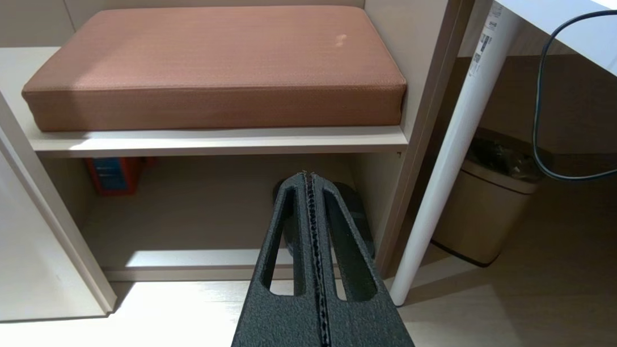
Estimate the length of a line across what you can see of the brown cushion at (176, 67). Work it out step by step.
True size ≈ 66.4 cm
Endpoints: (38, 70), (395, 64)
Size in the image = sqrt((395 - 38)^2 + (70 - 64)^2) = 357 px
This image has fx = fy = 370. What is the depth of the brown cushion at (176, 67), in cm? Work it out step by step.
Depth = focal length * true size / size in the image = 370 * 66.4 / 357 = 68.8 cm
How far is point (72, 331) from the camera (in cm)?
85.2
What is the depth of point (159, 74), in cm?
65.1
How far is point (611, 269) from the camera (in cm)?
94.4
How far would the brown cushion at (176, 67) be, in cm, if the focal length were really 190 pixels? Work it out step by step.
Depth = focal length * true size / size in the image = 190 * 66.4 / 357 = 35.3 cm
